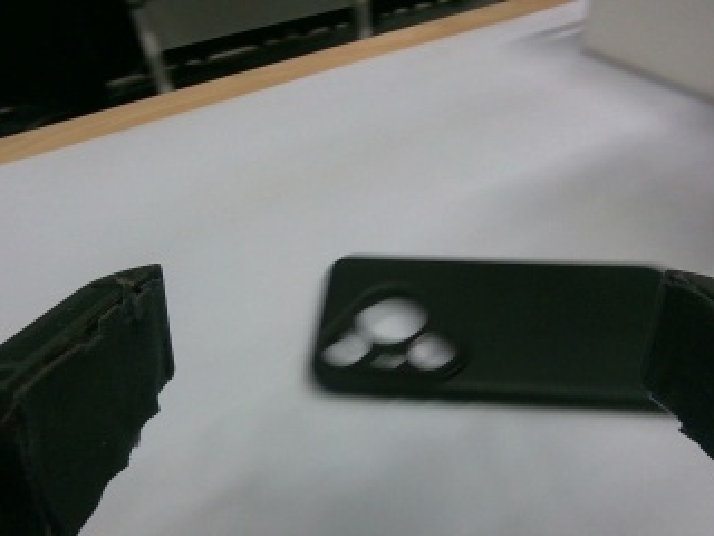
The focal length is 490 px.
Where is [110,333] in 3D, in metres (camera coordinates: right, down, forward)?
(-0.037, 0.010, 0.073)

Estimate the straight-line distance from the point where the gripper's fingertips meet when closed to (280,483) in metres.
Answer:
0.10

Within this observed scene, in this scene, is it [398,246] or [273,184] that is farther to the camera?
[273,184]

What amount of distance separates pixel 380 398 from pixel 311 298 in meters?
0.07

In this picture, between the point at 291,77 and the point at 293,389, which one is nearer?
the point at 293,389

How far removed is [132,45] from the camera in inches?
61.31

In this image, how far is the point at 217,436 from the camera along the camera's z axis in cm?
19.1

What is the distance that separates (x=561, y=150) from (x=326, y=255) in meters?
0.18

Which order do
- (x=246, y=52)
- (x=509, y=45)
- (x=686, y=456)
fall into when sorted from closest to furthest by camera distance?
1. (x=686, y=456)
2. (x=509, y=45)
3. (x=246, y=52)

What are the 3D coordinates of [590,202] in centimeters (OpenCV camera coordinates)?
(13.6, -3.8, 28.1)

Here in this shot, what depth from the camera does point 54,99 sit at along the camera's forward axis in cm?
159.5

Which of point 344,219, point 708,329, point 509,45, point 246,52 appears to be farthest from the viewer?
point 246,52

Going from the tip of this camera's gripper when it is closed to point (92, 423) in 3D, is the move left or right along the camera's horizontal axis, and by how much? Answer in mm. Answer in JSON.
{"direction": "left", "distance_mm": 48}

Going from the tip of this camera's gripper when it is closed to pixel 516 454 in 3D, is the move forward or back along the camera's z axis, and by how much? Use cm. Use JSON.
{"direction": "forward", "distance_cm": 6.5}

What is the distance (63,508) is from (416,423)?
14.4cm

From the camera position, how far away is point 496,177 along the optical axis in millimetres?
304

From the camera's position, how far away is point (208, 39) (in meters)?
1.61

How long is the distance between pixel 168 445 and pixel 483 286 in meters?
0.15

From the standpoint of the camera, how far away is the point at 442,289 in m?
0.23

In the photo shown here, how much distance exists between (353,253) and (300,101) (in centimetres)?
19.2

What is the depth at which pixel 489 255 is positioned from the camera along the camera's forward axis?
25.4cm

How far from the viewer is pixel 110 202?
31.1 cm

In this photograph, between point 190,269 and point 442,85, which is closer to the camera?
point 190,269

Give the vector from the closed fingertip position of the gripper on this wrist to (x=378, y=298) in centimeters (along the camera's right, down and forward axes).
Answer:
(-0.1, 0.6, 11.0)

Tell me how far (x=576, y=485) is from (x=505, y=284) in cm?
8.9

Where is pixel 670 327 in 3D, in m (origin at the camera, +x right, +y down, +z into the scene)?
(0.055, 0.010, 0.084)

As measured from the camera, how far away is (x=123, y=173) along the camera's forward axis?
1.100 feet
